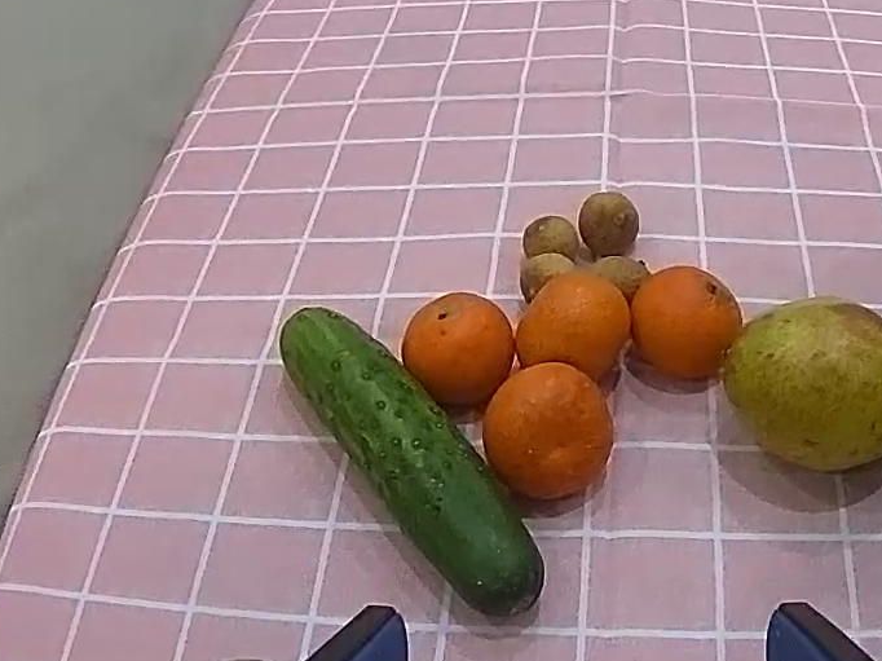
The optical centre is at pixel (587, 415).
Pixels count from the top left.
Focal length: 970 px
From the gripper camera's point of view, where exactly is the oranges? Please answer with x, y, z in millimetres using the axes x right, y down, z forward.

(-13, -6, 335)

